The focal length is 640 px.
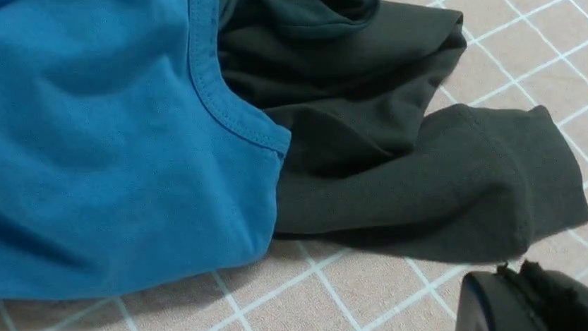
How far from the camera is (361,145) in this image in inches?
14.03

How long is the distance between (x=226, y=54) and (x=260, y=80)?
2.4 centimetres

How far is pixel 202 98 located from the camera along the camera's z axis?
30.8cm

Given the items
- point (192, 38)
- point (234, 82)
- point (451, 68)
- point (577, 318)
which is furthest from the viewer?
point (451, 68)

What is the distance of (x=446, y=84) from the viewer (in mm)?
419

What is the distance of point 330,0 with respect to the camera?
35.2 centimetres

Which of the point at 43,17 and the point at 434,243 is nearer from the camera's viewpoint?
the point at 43,17

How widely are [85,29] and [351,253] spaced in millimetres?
178

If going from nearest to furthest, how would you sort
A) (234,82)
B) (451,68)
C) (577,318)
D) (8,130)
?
1. (577,318)
2. (8,130)
3. (234,82)
4. (451,68)

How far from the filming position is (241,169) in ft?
1.03

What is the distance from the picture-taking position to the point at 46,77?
260 millimetres

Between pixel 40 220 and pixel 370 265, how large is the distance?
17.0 centimetres

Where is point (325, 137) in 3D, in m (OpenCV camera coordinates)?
(0.018, -0.015, 0.353)

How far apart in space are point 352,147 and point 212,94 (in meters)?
0.09

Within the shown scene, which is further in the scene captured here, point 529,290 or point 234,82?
point 234,82

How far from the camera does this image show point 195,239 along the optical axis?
29.9 cm

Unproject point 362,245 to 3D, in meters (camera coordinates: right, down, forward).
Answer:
(0.037, 0.044, 0.351)

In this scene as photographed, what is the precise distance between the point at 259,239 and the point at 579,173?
0.661 feet

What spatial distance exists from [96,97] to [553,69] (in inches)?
12.19

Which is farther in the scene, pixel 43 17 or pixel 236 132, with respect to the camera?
pixel 236 132

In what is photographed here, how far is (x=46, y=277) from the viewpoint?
285 millimetres

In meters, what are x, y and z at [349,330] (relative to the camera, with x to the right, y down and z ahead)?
(0.028, 0.084, 0.325)

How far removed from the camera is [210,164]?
0.30 m
